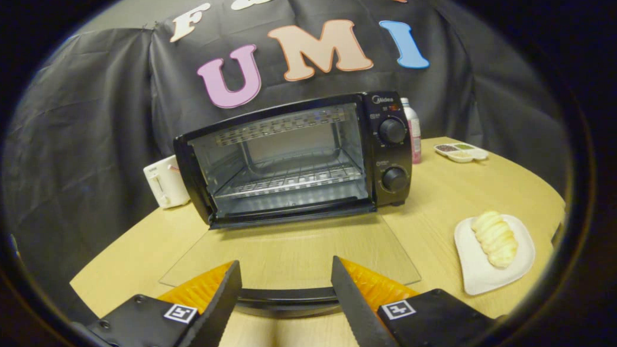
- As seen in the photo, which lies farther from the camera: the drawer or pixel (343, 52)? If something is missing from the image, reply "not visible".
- not visible
- If you stretched a string from the black toaster oven at (294, 160) straight to pixel (312, 153), how long would it be? No need to be exact. Spell it out. If something is missing from the image, reply "not visible".
- Five centimetres
- Locate a round wooden table with one point. If something is missing from the image, reply "not visible".
- (439, 204)
- Do you have the bottle in sight?
- Yep
